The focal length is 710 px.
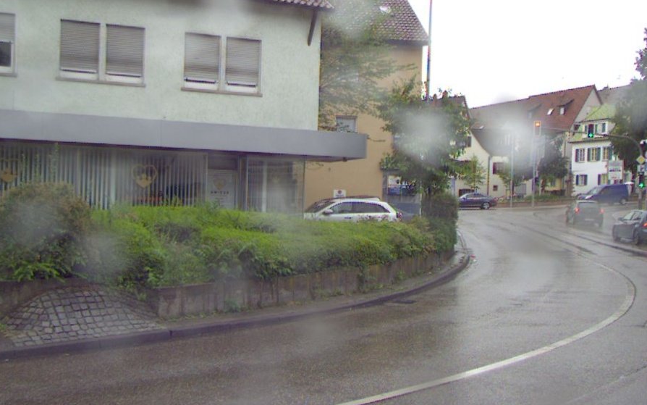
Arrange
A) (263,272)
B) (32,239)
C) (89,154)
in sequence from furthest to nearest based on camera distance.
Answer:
(89,154) > (263,272) > (32,239)

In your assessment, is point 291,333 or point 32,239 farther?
point 291,333

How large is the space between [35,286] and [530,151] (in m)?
64.3

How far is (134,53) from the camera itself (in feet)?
60.7

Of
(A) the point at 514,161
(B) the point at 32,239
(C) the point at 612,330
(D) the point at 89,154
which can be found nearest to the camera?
(B) the point at 32,239

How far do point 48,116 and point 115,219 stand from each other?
791 centimetres

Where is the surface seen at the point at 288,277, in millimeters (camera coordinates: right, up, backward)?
(-599, -1173, -11711)

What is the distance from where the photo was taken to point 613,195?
65.5 m

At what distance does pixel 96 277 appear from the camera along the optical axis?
30.2ft

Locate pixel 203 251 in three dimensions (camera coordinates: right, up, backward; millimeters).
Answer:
(-1783, -697, -10347)

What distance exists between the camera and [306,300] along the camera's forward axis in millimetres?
11649

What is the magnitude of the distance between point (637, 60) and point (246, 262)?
76.7m

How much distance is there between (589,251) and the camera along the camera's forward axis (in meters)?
23.0

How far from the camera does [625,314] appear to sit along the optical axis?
35.5 ft

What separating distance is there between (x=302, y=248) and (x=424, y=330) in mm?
6086

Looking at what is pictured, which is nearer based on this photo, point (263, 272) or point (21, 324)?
point (21, 324)

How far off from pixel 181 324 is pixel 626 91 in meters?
77.1

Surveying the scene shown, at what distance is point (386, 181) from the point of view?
112ft

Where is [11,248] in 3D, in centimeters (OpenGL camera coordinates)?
(-396, -56, -869)

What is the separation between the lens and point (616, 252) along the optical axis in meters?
22.3

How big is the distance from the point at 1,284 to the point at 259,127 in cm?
1130

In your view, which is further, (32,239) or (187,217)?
(187,217)

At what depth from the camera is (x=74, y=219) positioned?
29.8 feet
